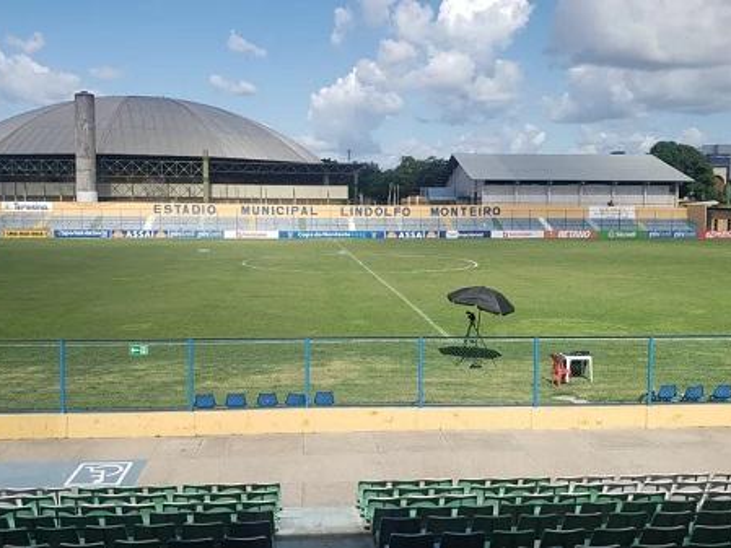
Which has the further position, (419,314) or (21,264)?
(21,264)

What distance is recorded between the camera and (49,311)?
31.1 metres

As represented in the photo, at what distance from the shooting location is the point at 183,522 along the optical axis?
28.9ft

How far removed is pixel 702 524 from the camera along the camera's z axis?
9.20m

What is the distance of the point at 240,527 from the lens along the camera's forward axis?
863 cm

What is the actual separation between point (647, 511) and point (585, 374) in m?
11.3

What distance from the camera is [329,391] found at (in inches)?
693

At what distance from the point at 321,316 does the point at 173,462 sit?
17.0 m

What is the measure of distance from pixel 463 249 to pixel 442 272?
73.5 feet

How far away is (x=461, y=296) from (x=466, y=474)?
7.90 metres

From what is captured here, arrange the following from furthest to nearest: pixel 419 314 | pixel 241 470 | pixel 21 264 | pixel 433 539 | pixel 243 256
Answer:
pixel 243 256 → pixel 21 264 → pixel 419 314 → pixel 241 470 → pixel 433 539

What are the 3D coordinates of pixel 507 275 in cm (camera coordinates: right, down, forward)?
(876, 10, 4716)

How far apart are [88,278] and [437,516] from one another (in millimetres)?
38152

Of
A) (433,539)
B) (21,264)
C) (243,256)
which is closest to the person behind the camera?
(433,539)

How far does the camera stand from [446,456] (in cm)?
1435

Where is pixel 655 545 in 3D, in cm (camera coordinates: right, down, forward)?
(328, 308, 869)

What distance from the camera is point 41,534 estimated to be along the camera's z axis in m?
8.24

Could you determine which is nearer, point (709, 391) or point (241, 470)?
point (241, 470)

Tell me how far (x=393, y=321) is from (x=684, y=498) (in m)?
19.8

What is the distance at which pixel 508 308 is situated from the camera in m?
20.2

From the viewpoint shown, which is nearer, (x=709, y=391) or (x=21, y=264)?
(x=709, y=391)

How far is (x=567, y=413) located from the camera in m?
16.1

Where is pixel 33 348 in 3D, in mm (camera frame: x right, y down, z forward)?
(-10555, 2381, 23690)
